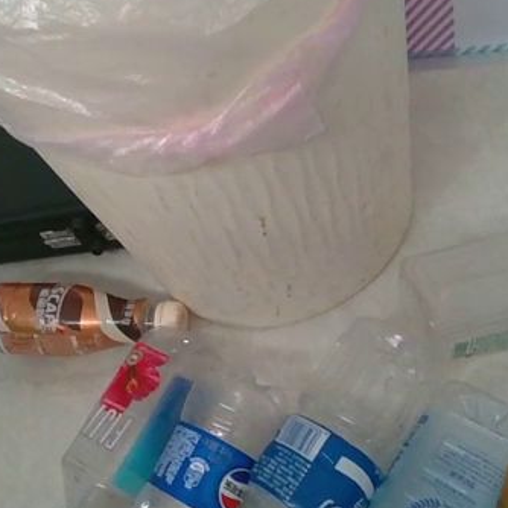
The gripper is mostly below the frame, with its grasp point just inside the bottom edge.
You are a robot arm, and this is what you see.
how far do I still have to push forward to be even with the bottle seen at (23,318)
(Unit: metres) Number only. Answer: 0.328
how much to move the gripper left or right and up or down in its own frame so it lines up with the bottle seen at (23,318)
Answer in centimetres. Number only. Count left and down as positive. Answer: [13.2, 16.3]
